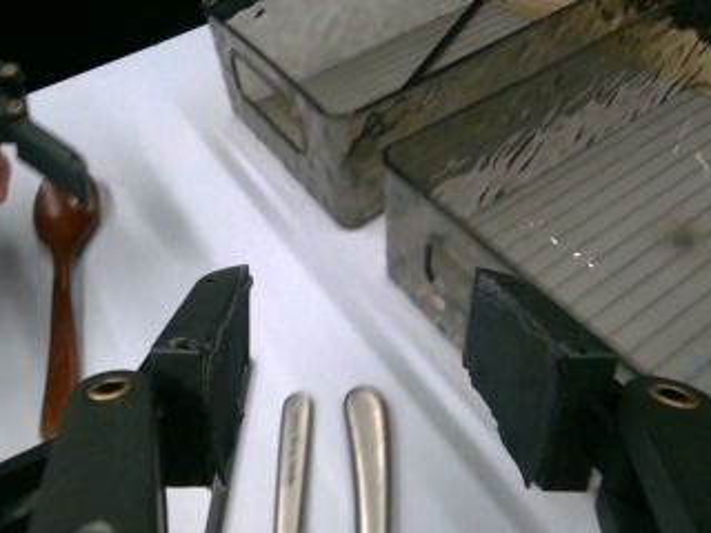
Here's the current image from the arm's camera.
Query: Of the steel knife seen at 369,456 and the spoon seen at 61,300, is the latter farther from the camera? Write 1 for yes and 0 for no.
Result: 1
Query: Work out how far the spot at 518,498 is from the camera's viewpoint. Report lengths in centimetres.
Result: About 18 centimetres
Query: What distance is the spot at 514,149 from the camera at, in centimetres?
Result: About 25 centimetres
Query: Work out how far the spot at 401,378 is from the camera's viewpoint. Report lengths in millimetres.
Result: About 214 millimetres
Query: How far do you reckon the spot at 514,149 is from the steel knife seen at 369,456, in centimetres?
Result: About 17 centimetres
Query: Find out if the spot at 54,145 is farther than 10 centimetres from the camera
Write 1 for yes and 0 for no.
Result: 1
